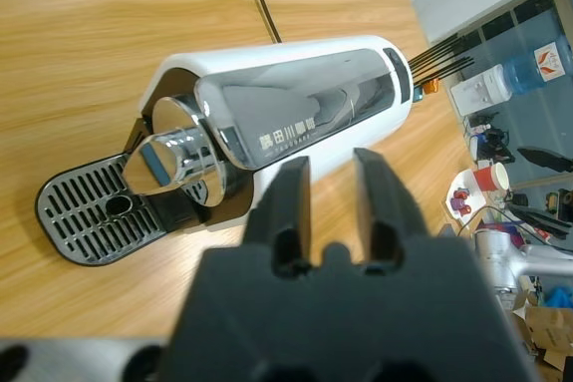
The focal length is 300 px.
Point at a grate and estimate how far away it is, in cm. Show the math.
Location: (94, 219)
Opposite edges: (73, 169), (119, 257)
Size in pixels = √((119 − 73)² + (257 − 169)²) = 99 px
Physical size ≈ 8.2 cm
Depth = focal length × physical size / size in pixels = 300 × 8.2 / 99 = 24.8 cm
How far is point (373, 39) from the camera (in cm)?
24.9
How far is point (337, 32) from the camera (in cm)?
56.8
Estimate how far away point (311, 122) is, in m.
0.17
